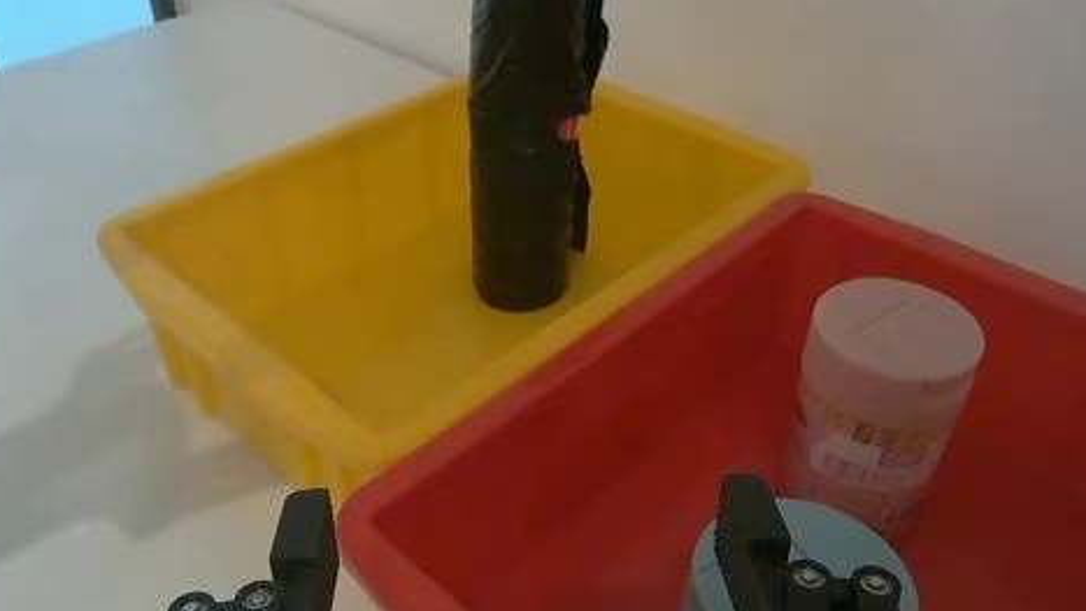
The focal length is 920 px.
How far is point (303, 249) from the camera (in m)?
0.42
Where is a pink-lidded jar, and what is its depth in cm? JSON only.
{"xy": [891, 356], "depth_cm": 26.4}
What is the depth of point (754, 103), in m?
0.47
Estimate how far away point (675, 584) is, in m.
0.30
